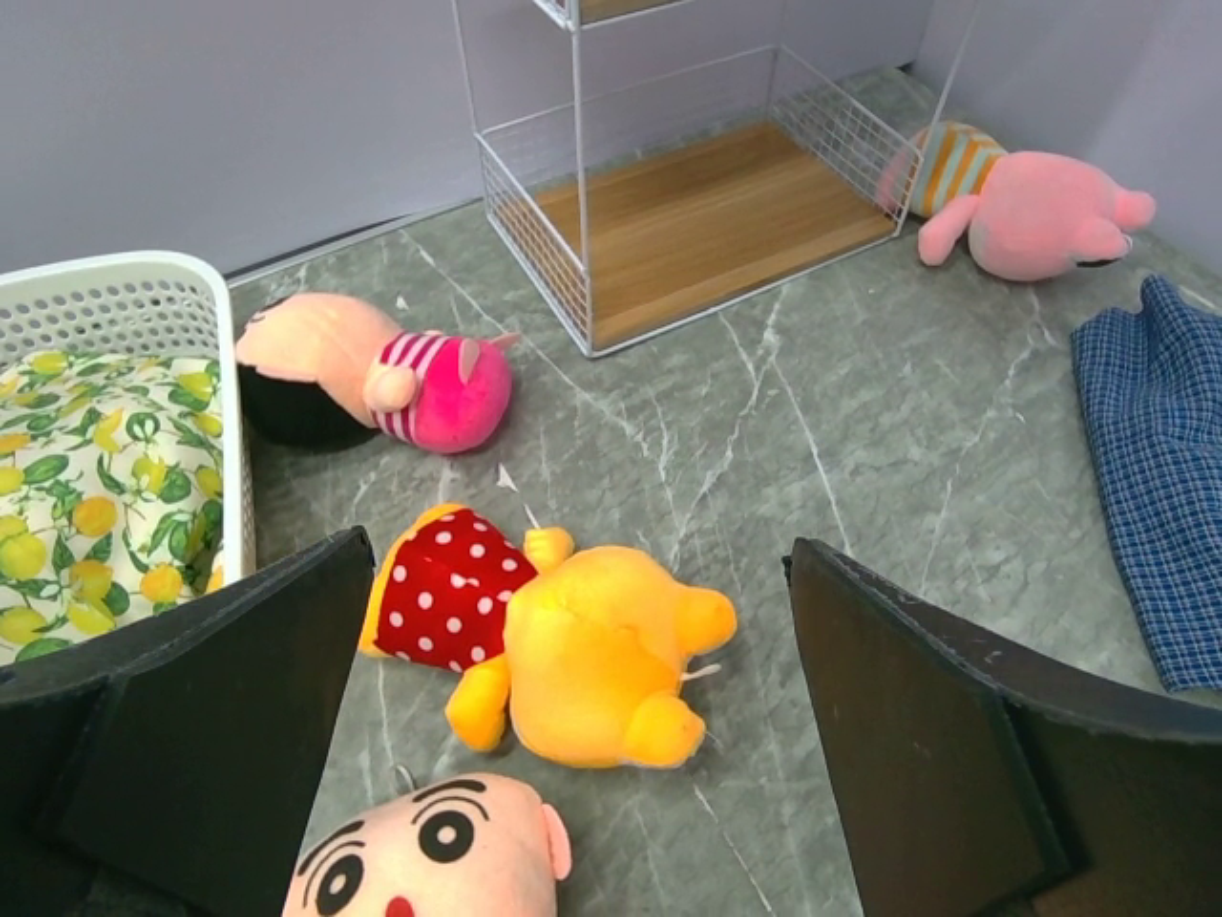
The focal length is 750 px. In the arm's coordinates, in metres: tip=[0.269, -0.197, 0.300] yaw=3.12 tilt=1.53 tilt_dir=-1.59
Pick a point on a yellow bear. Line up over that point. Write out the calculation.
Yellow bear: pixel (604, 631)
Where the gripper would land: (594, 840)
Offset right in the picture ≈ 0.004 m
Offset up in the picture ≈ 0.074 m
Picture right, in the arm's axes = (cos(yaw), sin(yaw)) = (cos(3.12), sin(3.12)) = (-1.000, 0.022)
Picture up, in the arm's axes = (-sin(yaw), cos(yaw)) = (-0.022, -1.000)
Move = offset right × picture right + offset up × picture up = 0.004 × (-1.000, 0.022) + 0.074 × (-0.022, -1.000) = (-0.006, -0.074) m
Target = tip + move = (0.269, -0.197) + (-0.006, -0.074) = (0.263, -0.271) m
Distance to move = √((-0.006)² + (-0.074)²) = 0.074 m
Lined up before moving (within 0.02 m)? 0.074 ≥ 0.02, so no
